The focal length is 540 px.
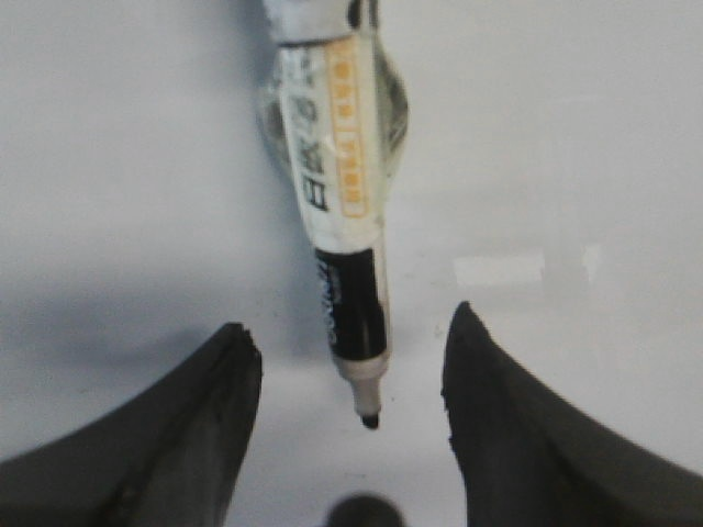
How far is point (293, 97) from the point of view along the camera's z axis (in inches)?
3.77

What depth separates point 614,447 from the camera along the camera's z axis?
0.075 m

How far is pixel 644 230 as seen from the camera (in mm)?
140

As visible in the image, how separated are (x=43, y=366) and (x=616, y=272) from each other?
16.3cm

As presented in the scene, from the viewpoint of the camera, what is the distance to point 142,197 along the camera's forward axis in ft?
0.419

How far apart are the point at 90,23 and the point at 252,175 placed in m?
0.044

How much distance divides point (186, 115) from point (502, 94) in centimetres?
6.9

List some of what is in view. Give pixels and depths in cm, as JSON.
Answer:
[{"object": "white marker", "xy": [346, 220], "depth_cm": 10.6}, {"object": "whiteboard", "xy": [132, 166], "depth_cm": 12.3}]

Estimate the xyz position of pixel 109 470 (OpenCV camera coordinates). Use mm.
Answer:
(-31, 29, 69)

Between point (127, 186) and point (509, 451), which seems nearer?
point (509, 451)

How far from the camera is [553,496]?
0.242 ft

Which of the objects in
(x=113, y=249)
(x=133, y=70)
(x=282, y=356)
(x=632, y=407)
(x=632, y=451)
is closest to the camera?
(x=632, y=451)

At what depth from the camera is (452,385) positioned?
0.117 metres

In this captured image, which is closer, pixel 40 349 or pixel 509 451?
pixel 509 451

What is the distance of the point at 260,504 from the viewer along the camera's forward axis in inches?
7.87

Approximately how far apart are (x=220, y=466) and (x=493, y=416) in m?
0.051

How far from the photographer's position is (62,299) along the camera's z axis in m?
0.143

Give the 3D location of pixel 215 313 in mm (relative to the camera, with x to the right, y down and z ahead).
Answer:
(-38, 21, 149)
